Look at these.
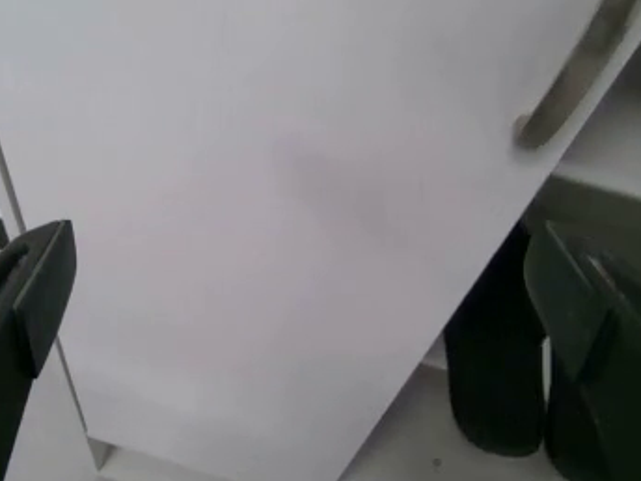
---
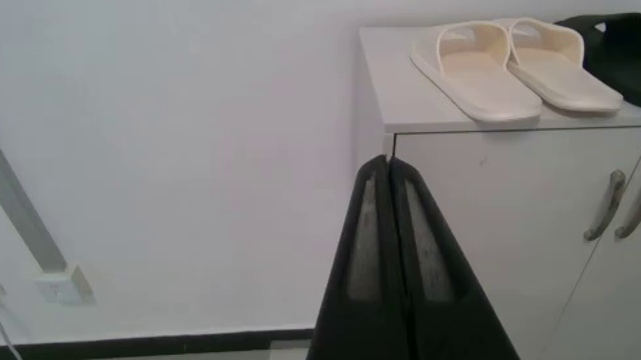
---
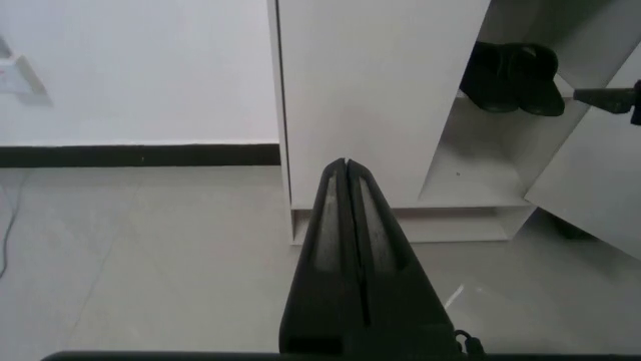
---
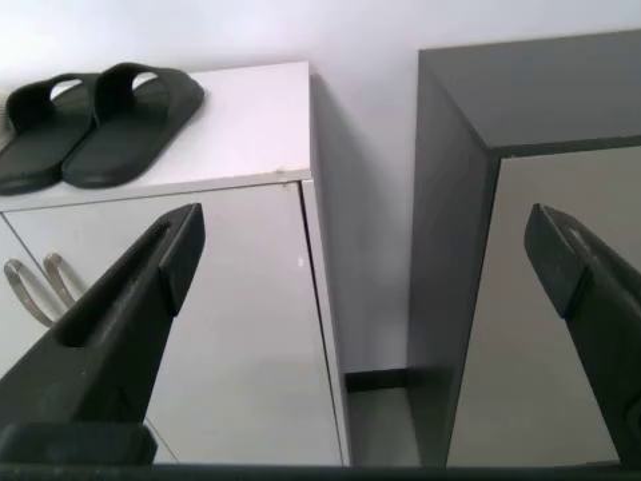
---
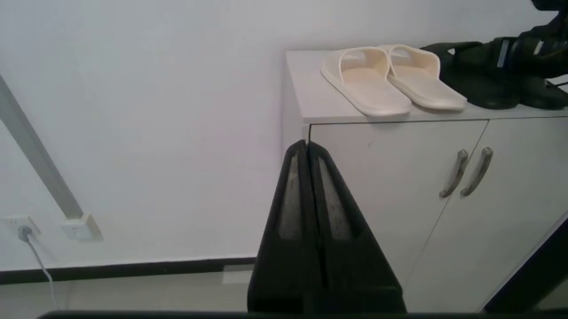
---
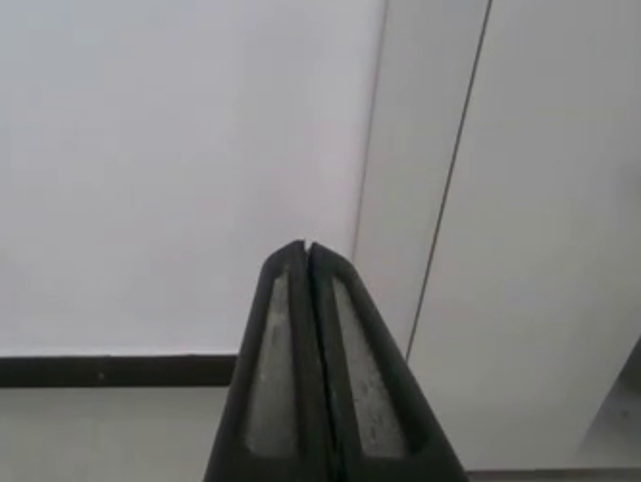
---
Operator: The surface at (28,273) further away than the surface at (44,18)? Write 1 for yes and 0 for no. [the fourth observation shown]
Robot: 0
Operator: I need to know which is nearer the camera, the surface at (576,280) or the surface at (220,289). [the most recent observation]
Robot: the surface at (576,280)
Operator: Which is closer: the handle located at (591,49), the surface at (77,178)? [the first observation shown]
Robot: the handle located at (591,49)
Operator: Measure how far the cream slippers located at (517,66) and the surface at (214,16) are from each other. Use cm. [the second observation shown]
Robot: about 43.7 cm
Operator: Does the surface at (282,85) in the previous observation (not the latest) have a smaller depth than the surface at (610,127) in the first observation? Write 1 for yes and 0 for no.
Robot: 0
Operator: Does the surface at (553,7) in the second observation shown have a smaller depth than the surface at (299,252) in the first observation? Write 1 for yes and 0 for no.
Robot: 0
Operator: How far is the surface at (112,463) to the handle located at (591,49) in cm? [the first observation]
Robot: about 76.1 cm
